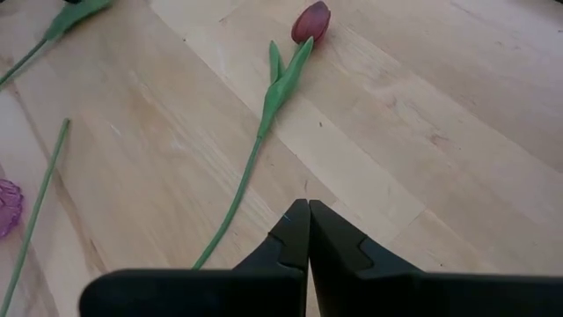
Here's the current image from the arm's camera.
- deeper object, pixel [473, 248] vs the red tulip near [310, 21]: The red tulip near [310, 21]
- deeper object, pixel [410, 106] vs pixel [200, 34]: Pixel [200, 34]
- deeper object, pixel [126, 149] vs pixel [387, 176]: Pixel [126, 149]
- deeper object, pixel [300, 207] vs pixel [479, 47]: Pixel [479, 47]
